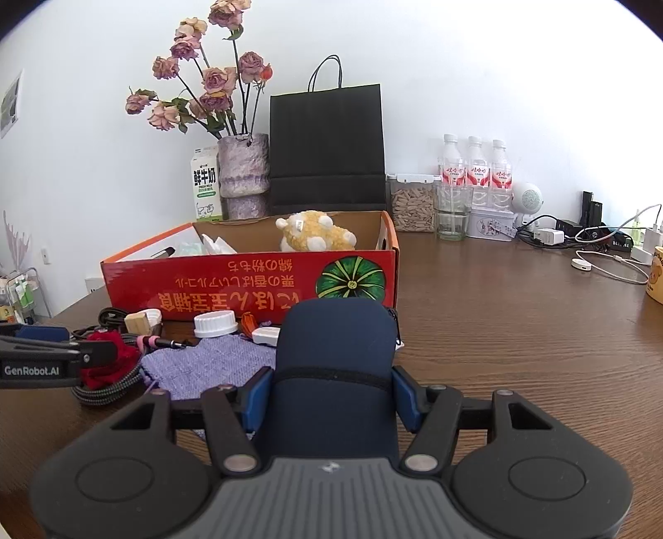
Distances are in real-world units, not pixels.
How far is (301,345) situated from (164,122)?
2.188 ft

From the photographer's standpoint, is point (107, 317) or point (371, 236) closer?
point (107, 317)

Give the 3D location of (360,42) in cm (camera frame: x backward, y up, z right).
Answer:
(-56.2, 63.7, 7.1)

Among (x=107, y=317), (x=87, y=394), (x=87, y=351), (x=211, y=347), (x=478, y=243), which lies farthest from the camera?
(x=478, y=243)

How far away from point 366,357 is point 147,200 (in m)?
1.009

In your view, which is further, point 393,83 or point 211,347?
point 393,83

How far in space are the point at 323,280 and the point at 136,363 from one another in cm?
17.2

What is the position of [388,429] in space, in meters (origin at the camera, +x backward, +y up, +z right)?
(-0.112, -0.051, 0.022)

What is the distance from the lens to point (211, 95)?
0.494m

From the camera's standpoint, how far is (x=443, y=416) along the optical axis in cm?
7.5

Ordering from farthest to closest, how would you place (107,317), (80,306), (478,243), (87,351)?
(478,243)
(80,306)
(107,317)
(87,351)

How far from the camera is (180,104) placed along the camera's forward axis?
0.561 meters

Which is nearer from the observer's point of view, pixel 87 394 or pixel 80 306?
pixel 87 394

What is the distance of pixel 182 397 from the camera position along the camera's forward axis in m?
0.184

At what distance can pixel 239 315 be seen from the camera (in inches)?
11.14

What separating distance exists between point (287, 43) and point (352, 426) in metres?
0.865

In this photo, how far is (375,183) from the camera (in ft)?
1.989

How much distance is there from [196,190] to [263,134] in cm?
22.1

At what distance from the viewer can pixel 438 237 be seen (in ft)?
1.965

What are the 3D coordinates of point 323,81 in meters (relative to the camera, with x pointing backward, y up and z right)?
(-0.612, 0.529, -0.020)

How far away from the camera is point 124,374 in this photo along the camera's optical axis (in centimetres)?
19.2

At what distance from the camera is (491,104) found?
569 millimetres

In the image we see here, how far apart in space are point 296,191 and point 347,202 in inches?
4.48
